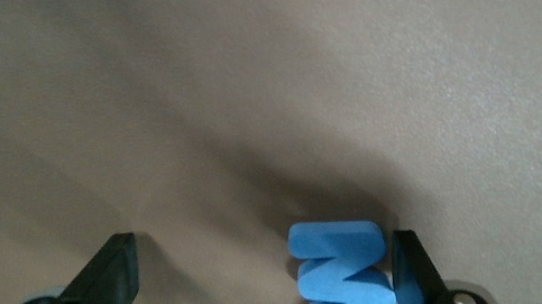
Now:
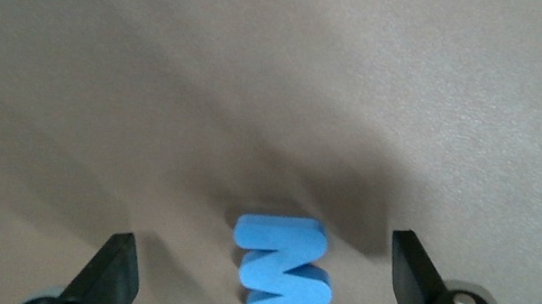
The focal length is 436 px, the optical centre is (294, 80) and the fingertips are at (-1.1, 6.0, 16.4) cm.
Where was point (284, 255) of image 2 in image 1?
[342, 262]
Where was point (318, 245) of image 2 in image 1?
[376, 248]
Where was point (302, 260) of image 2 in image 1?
[361, 265]
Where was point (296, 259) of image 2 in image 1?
[355, 265]
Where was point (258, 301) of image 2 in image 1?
out of view
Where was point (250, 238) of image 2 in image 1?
[305, 247]
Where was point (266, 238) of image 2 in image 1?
[322, 245]
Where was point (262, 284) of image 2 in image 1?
[321, 294]
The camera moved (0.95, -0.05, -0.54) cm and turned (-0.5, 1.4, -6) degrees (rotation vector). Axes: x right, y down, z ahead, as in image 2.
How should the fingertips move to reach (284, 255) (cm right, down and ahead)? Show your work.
In image 1: (342, 262)
Lens distortion: small
Corrected for the turn = (342, 262) rotated by (0.5, -1.4, 6) degrees = (312, 261)
Parallax in x = 312 - 284 = 28 px
Pixels from centre = 312 - 294 = 18 px
Depth = (focal length * move right - pixels from centre * move ahead) / parallax = (436 * 0.95 - 18 * (-0.54)) / 28 = (414.2 - (-9.72)) / 28 = 423.92 / 28 = 15.1 cm
Right of the camera = (x - centre x) * depth / focal length = (284 - 294) * 15.1 / 436 = -0.3 cm
Down from the camera = (y - centre y) * depth / focal length = (255 - 80) * 15.1 / 436 = 6.1 cm
Offset = (right, down, depth) - fingertips = (-0.3, 6.1, 15.1) - (-1.1, 6.0, 16.4) = (0.8, 0.1, -1.3) cm
Between the fingers? yes
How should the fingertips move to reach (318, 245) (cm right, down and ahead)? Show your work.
In image 1: (376, 248)
Lens distortion: small
Corrected for the turn = (376, 248) rotated by (0.5, -1.4, 6) degrees = (347, 250)
Parallax in x = 347 - 318 = 29 px
Pixels from centre = 347 - 294 = 53 px
Depth = (focal length * move right - pixels from centre * move ahead) / parallax = (436 * 0.95 - 53 * (-0.54)) / 29 = (414.2 - (-28.62)) / 29 = 442.82 / 29 = 15.3 cm
Right of the camera = (x - centre x) * depth / focal length = (318 - 294) * 15.3 / 436 = 0.8 cm
Down from the camera = (y - centre y) * depth / focal length = (245 - 80) * 15.3 / 436 = 5.8 cm
Offset = (right, down, depth) - fingertips = (0.8, 5.8, 15.3) - (-1.1, 6.0, 16.4) = (1.9, -0.2, -1.1) cm
Between the fingers? yes
